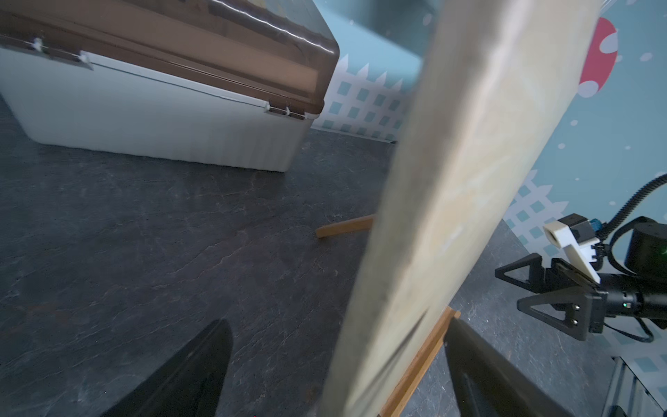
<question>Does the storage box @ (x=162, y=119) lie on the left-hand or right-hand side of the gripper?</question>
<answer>Easy: left.</answer>
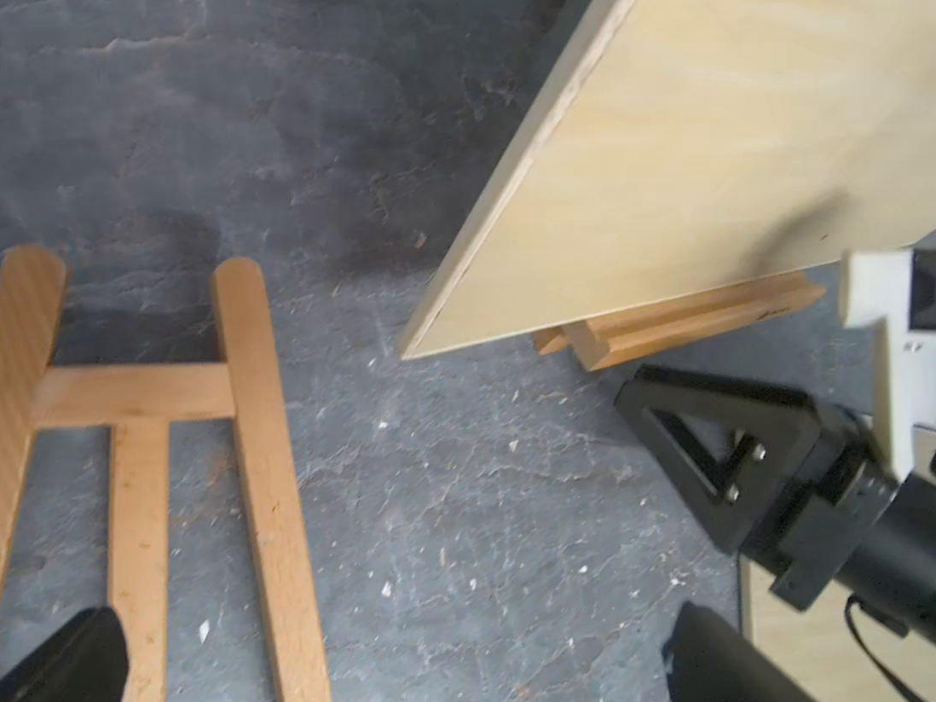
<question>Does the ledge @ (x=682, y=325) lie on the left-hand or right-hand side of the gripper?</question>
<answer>Easy: right.</answer>
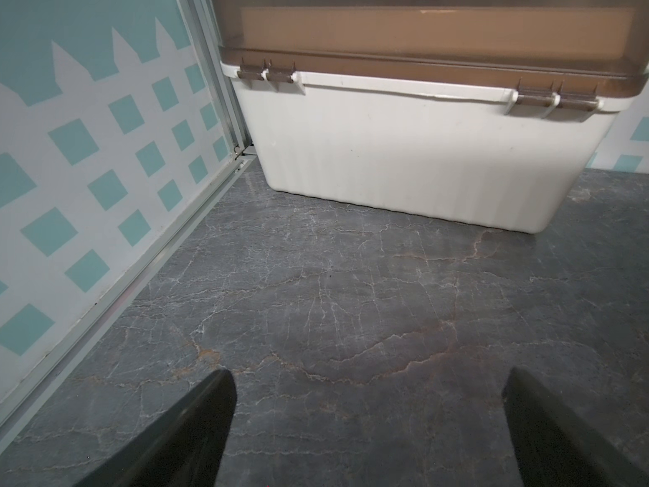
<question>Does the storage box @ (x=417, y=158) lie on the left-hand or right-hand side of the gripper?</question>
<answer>Easy: right.</answer>
